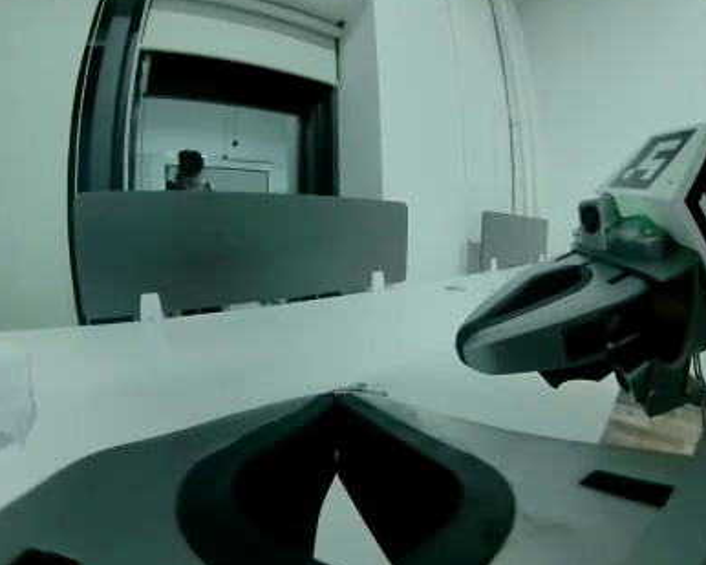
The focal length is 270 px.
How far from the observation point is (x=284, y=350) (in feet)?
1.344

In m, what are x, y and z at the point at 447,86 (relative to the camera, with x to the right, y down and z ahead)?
(0.428, -0.852, 1.022)

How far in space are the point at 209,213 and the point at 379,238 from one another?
1.488 feet

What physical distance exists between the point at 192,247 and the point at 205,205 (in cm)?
9.0

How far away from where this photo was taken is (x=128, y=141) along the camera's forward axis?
1.858 feet

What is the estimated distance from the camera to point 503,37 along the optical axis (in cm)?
128.3

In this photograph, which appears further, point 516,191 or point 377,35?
point 516,191

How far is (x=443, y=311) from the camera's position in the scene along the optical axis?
60.5 centimetres

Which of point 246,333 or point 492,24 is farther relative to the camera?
point 492,24

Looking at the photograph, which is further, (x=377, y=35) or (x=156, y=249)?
(x=377, y=35)

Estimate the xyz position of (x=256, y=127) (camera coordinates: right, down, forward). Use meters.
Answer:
(-0.423, -0.693, 1.074)

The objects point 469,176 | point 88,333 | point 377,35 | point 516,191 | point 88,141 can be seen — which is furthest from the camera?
point 516,191

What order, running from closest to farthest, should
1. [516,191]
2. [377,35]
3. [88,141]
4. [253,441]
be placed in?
1. [253,441]
2. [88,141]
3. [377,35]
4. [516,191]

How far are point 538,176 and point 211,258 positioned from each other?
1.822 metres

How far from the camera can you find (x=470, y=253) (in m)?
1.247

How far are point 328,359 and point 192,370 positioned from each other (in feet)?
0.609

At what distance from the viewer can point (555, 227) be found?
151.9 cm

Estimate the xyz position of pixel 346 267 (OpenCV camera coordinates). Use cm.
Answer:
(-1.7, -3.8, 72.4)

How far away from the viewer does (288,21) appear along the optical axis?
29.63 inches

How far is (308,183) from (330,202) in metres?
0.481

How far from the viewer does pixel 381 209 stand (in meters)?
0.759

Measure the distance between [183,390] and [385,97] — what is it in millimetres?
976

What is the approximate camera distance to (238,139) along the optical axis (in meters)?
1.035
